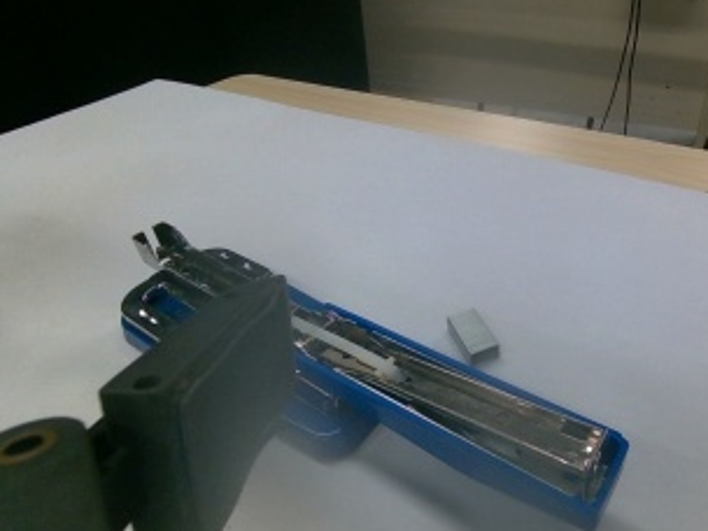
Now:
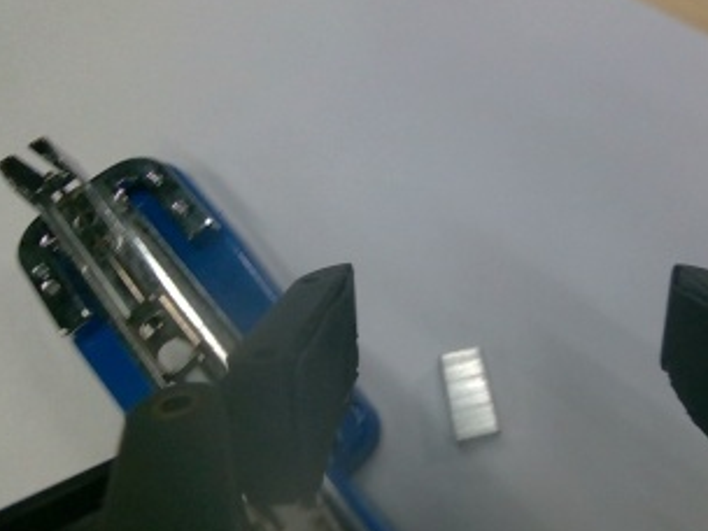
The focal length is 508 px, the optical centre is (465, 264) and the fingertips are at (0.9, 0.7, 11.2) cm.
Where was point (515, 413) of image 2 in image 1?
[515, 345]
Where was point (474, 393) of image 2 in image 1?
[479, 329]
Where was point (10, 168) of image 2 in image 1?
[141, 239]
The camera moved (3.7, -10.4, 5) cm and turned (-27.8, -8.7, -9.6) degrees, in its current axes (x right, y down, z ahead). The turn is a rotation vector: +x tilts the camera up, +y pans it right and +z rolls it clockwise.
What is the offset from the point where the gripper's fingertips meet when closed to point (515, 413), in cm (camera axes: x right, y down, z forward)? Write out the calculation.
Same point in image 1: (515, 345)
Lens distortion: small
With the camera's turn undone = (515, 345) rotated by (27.8, 8.7, 9.6) degrees = (606, 106)
Disparity in y = 106 - 413 = -307 px
Pixels from centre = 106 - 264 = -158 px
Depth = (focal length × move down - pixels from centre × move ahead) / disparity = (508 × (-10.4) - (-158) × 5) / (-307) = (-5283.2 - (-790)) / (-307) = -4493.2 / (-307) = 14.6 cm
Right of the camera = (x - centre x) × depth / focal length = (515 - 465) × 14.6 / 508 = 1.4 cm
Down from the camera = (y - centre y) × depth / focal length = (413 - 264) × 14.6 / 508 = 4.3 cm
From the fingertips = (right, down, depth) - fingertips = (1.4, 4.3, 14.6) - (0.9, 0.7, 11.2) = (0.5, 3.6, 3.4) cm
Between the fingers? no
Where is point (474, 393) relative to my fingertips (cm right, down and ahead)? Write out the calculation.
Same point in image 1: (479, 329)
Lens distortion: small
With the camera's turn undone = (479, 329) rotated by (27.8, 8.7, 9.6) degrees = (572, 82)
Disparity in y = 82 - 393 = -311 px
Pixels from centre = 82 - 264 = -182 px
Depth = (focal length × move down - pixels from centre × move ahead) / disparity = (508 × (-10.4) - (-182) × 5) / (-311) = (-5283.2 - (-910)) / (-311) = -4373.2 / (-311) = 14.1 cm
Right of the camera = (x - centre x) × depth / focal length = (474 - 465) × 14.1 / 508 = 0.2 cm
Down from the camera = (y - centre y) × depth / focal length = (393 - 264) × 14.1 / 508 = 3.6 cm
From the fingertips = (right, down, depth) - fingertips = (0.2, 3.6, 14.1) - (0.9, 0.7, 11.2) = (-0.7, 2.9, 2.9) cm
Between the fingers? no
